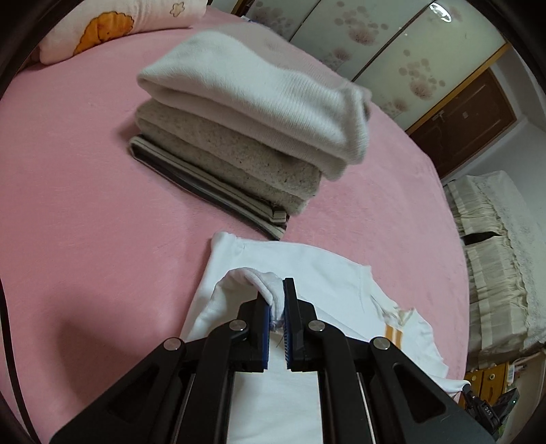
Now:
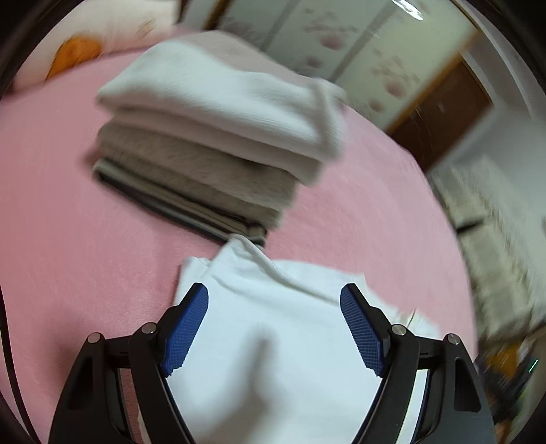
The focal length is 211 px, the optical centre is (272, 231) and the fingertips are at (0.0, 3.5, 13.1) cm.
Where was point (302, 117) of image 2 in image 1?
[332, 120]
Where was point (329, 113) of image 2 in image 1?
[356, 118]
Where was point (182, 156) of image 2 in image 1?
[220, 142]
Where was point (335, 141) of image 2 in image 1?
[360, 145]
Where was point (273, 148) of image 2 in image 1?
[304, 145]
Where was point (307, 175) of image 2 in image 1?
[332, 171]
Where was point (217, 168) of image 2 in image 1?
[252, 156]
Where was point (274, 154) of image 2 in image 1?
[304, 149]
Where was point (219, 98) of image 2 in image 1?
[261, 94]
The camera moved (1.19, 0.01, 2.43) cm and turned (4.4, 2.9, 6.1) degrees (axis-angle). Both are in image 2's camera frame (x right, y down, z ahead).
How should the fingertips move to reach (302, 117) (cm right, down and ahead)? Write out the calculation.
Match in image 1: (332, 120)
Lens distortion: too large to triangulate
Estimated depth ≈ 15.4 cm
Right of the camera ≈ 2.5 cm
Down from the camera ≈ -9.3 cm
From the fingertips = (right, down, depth) − fingertips = (2.5, -9.3, 15.4) − (0.0, 3.5, 13.1) = (2.5, -12.8, 2.3) cm
Between the fingers? no
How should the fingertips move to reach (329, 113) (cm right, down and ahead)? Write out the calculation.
Match in image 1: (356, 118)
Lens distortion: too large to triangulate
Estimated depth ≈ 14.9 cm
Right of the camera ≈ 4.7 cm
Down from the camera ≈ -9.7 cm
From the fingertips = (right, down, depth) − fingertips = (4.7, -9.7, 14.9) − (0.0, 3.5, 13.1) = (4.7, -13.2, 1.8) cm
Between the fingers? no
